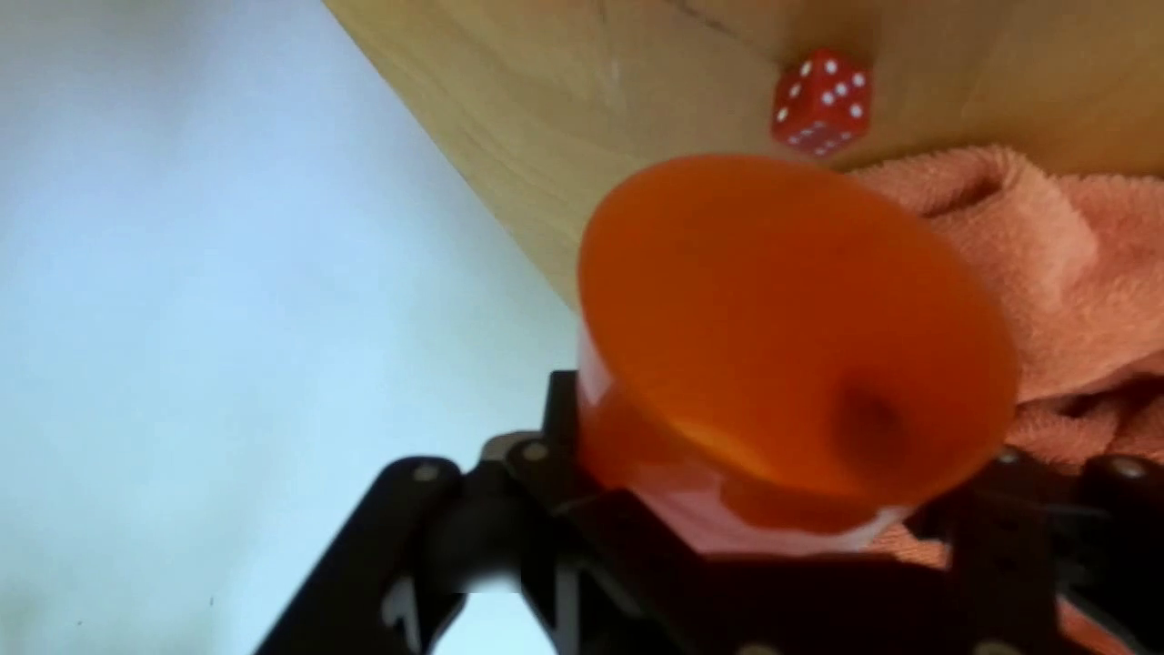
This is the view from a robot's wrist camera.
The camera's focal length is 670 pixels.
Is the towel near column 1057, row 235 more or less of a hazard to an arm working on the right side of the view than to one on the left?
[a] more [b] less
a
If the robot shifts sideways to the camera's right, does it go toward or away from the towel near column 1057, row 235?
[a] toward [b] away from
a
